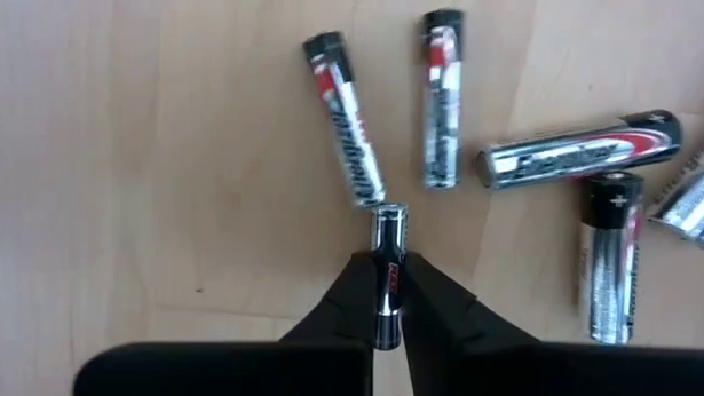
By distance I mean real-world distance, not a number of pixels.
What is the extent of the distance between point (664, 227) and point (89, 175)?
0.499 ft

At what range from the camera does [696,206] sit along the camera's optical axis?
9.0 cm

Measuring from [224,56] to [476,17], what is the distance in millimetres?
58

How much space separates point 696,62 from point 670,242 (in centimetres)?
4.9

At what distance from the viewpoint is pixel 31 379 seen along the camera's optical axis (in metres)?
0.097

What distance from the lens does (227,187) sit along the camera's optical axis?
0.294 feet

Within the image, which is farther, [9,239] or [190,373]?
[9,239]

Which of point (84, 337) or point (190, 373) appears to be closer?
point (190, 373)

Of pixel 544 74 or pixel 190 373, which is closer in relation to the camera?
pixel 190 373

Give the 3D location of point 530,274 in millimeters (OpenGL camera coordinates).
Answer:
(50, -22, -104)

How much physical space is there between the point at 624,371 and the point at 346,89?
6.9 centimetres

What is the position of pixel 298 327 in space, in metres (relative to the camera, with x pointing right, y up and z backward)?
(-0.009, -0.022, -0.063)

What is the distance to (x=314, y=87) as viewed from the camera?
85 mm

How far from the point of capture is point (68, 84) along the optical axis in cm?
8.1

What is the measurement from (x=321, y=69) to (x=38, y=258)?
82mm

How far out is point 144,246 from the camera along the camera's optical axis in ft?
0.299

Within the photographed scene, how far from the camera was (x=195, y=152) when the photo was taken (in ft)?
0.285

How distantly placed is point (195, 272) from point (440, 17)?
0.275ft

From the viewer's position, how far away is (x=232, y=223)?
92 mm

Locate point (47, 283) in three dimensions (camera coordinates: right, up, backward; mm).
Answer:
(-75, -21, -91)

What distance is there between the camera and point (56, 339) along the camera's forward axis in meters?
0.095
